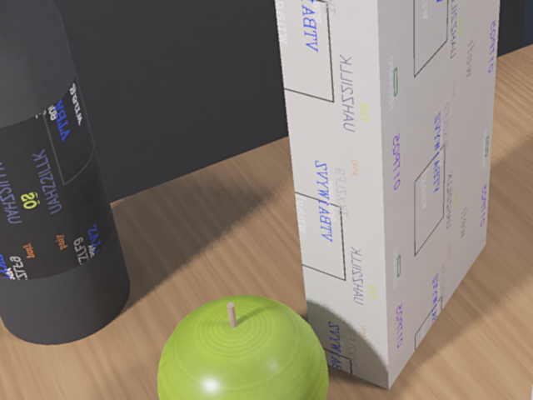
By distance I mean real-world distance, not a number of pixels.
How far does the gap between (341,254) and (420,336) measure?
70 mm

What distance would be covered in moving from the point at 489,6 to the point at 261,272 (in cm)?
16.1

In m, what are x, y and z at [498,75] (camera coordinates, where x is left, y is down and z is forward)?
(-0.130, -0.070, 0.558)

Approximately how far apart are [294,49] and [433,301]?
0.145 m

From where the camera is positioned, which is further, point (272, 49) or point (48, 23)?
point (272, 49)

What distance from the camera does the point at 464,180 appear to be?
400 millimetres

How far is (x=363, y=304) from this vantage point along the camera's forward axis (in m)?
0.372

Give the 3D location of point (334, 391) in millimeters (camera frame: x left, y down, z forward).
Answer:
(-27, 76, 398)

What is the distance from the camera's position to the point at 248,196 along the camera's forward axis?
498 mm

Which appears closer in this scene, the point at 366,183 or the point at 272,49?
the point at 366,183

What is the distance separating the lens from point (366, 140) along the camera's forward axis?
0.321 meters

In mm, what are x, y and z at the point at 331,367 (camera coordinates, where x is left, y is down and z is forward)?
(-27, 69, 408)

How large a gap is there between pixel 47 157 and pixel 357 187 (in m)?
0.121

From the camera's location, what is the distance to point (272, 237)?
47.3 cm

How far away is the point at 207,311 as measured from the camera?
361 mm

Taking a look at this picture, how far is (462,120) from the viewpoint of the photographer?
14.87 inches

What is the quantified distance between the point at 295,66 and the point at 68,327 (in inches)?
6.84

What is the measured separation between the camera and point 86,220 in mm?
404

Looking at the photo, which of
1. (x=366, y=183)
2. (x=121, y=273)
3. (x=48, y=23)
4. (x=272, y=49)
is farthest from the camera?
(x=272, y=49)

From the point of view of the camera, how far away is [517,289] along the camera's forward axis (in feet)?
1.414

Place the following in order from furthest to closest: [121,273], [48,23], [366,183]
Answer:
[121,273], [48,23], [366,183]

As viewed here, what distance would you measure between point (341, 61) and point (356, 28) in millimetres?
14

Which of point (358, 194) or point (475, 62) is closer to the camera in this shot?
point (358, 194)
